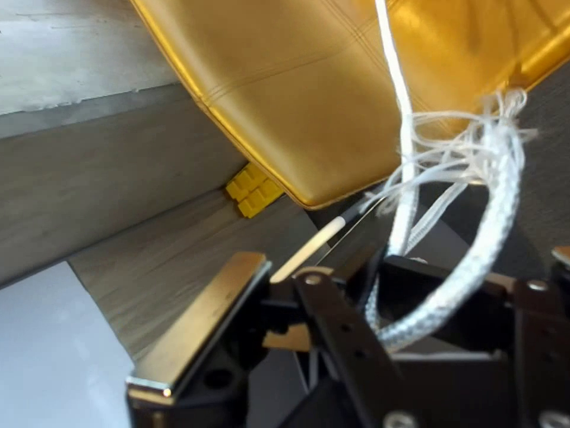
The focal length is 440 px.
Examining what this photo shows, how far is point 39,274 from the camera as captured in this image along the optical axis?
3.608ft

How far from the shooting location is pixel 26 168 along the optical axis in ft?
2.17

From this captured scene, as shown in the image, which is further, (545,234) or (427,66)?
(545,234)

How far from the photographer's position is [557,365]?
8.1 cm

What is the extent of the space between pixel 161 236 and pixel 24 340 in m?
0.42

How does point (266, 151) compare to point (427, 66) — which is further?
point (427, 66)

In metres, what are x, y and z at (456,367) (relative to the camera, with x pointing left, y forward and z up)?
(-0.037, 0.092, -0.033)

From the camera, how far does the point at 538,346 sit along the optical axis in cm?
8.7

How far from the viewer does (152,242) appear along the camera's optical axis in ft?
4.14

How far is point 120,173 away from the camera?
875mm

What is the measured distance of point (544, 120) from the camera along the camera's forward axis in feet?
3.88

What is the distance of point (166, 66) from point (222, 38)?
9.63 inches

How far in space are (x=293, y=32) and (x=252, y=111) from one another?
0.513 feet

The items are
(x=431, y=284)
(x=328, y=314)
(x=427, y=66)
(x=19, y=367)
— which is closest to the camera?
(x=328, y=314)

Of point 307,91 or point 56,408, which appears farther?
point 56,408

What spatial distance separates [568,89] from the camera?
3.702ft

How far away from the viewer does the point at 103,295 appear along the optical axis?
1159 millimetres

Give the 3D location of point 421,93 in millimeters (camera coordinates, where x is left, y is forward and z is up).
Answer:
(-184, 581, 163)

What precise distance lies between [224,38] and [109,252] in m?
0.84

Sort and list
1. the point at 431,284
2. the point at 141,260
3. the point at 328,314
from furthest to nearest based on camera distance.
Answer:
the point at 141,260
the point at 431,284
the point at 328,314

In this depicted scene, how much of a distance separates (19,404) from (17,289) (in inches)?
10.20

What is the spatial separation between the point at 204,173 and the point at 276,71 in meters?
0.69

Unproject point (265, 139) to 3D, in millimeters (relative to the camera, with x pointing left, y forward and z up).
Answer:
(21, 486, 83)
